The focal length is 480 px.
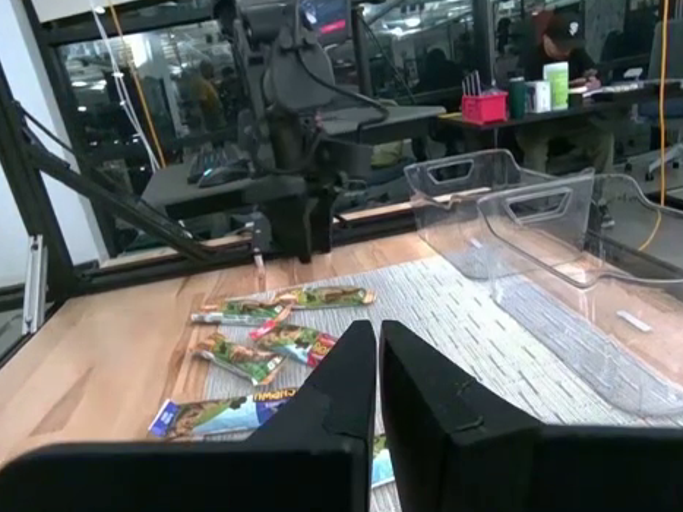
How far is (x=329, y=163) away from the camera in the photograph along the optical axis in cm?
52.8

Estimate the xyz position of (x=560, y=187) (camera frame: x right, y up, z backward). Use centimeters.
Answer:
(25.6, 7.9, -55.5)

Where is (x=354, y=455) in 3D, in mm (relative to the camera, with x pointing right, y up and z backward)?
(1, -15, -35)

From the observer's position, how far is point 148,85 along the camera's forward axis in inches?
148.75

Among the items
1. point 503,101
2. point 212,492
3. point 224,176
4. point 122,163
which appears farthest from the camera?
point 122,163

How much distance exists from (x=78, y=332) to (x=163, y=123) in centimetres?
363.0

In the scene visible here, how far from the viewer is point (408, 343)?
8.9 cm

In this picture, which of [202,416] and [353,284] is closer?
[202,416]

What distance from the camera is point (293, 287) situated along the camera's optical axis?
644 millimetres

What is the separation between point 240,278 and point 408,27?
10.729 feet

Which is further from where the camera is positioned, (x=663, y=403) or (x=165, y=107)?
(x=165, y=107)

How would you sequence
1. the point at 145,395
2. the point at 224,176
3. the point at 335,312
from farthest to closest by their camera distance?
the point at 224,176, the point at 335,312, the point at 145,395

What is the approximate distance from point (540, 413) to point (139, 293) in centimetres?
60.5

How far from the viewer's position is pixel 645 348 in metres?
0.395

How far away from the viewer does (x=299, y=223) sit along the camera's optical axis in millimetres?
531

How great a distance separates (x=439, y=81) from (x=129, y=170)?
2478 mm

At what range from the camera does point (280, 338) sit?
47.6 centimetres

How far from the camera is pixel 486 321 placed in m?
0.481

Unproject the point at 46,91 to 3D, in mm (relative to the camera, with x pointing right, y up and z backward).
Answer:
(-2295, 1277, -3565)

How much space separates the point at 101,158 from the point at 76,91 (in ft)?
1.822

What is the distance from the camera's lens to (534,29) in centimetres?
275.7

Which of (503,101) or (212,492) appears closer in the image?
(212,492)
